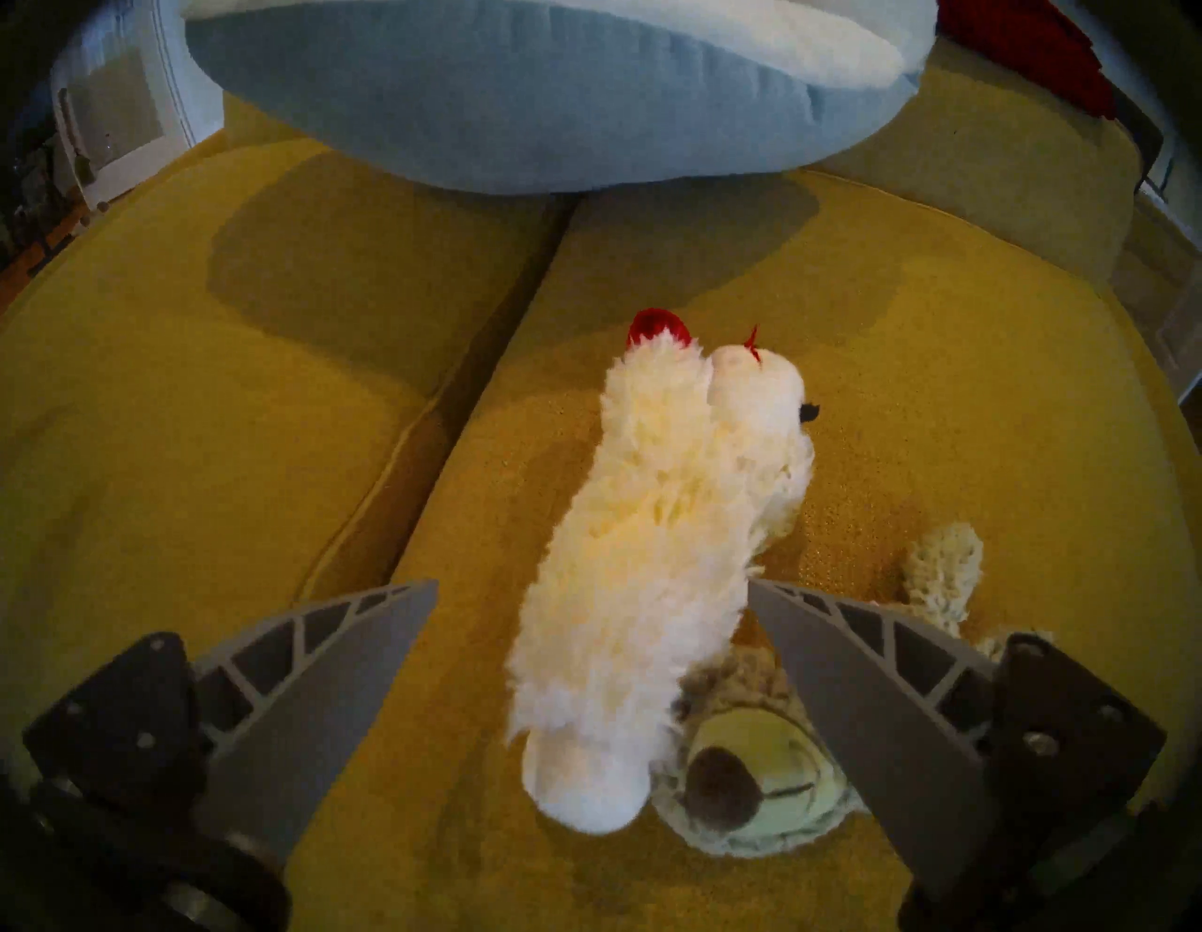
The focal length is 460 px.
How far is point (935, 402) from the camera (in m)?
0.222
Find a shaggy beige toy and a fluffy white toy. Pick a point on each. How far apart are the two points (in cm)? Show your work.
Shaggy beige toy: pixel (749, 780), depth ≈ 9.2 cm
Fluffy white toy: pixel (651, 534), depth ≈ 11.5 cm
Offset across the image ≈ 5.5 cm
Depth offset = 11.5 - 9.2 = 2.3 cm
Distance = √(offset across the image² + depth offset²) = √(5.5² + 2.3²) = 6.0 cm
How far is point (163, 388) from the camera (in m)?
0.213
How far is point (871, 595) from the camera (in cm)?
16.6
